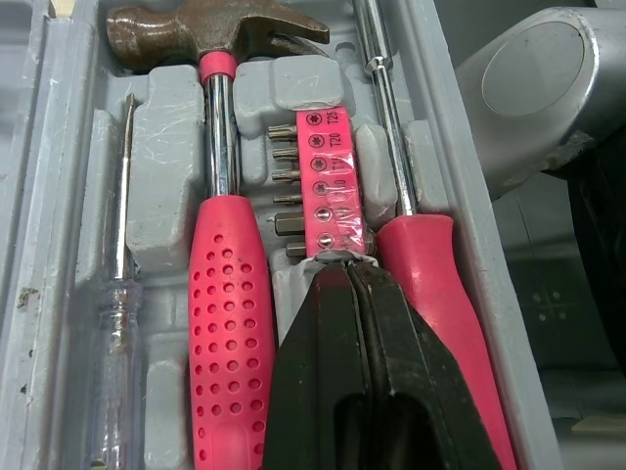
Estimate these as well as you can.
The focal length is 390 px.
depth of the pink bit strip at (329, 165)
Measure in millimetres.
111mm
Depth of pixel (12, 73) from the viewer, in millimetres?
122mm
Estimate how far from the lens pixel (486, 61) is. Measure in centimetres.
26.1cm
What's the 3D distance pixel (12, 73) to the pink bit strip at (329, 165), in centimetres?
10.7cm
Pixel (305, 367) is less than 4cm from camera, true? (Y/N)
N
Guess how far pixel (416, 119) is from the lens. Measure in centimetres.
12.3cm
